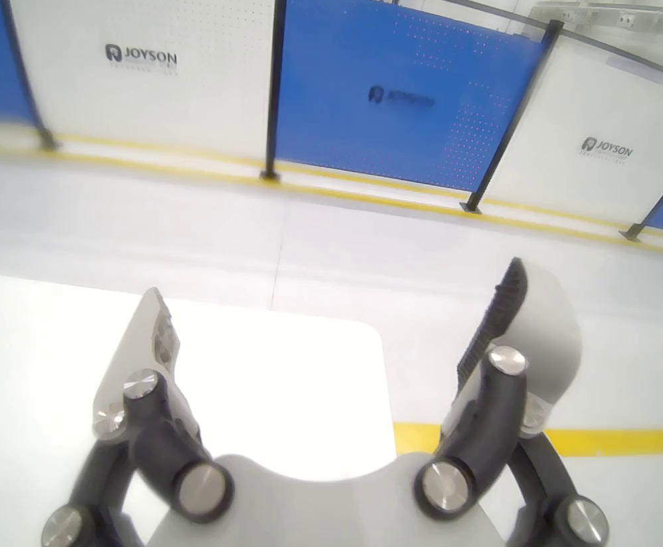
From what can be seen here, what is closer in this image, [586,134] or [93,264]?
[93,264]

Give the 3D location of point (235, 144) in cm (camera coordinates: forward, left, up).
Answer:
(199.3, 60.8, 80.9)

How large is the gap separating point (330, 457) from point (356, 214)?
64.84 inches

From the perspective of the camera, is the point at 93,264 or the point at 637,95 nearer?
the point at 93,264

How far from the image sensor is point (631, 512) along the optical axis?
949 mm

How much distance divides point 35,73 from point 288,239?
1772 mm

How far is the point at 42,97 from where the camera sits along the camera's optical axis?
1792 millimetres

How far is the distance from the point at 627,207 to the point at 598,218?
0.697 feet

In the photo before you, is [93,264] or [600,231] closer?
[93,264]

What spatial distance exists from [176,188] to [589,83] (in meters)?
2.465

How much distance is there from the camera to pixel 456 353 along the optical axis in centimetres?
128.9

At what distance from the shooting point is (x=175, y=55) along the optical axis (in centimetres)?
166.6

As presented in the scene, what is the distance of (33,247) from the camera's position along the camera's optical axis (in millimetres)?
1351

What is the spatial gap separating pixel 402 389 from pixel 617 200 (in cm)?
235.6

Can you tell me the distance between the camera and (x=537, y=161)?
206.2 centimetres

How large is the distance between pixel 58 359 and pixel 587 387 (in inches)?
66.47

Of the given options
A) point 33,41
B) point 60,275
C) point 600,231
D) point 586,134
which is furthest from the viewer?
point 600,231

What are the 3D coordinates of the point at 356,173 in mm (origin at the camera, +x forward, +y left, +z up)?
(2115, -160, 660)

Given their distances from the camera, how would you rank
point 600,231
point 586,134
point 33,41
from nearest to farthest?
1. point 33,41
2. point 586,134
3. point 600,231

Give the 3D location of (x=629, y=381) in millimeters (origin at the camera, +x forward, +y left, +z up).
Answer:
(1311, -1293, -471)

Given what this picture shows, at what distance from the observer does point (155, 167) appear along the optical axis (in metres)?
1.912

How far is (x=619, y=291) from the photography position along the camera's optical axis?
1778 mm

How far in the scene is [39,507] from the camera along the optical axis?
0.267 metres
